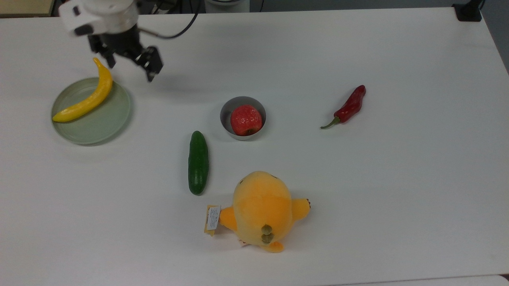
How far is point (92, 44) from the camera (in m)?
0.733
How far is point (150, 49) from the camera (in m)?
0.710
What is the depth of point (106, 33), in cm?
64.5
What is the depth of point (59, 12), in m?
0.609
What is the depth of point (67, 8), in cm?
60.8
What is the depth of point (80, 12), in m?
0.600
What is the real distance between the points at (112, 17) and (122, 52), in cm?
13.3
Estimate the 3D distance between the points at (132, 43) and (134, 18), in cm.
6.0
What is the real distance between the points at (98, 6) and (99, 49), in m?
0.192
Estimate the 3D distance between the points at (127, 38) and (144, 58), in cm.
8.3
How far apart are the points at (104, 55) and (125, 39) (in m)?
0.121
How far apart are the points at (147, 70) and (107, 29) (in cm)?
13.9
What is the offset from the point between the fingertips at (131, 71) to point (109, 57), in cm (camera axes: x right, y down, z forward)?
-3.8, -2.5, -2.9
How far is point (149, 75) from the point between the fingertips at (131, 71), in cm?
5.5
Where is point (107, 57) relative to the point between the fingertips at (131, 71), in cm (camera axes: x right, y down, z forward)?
-3.7, -2.2, -4.5
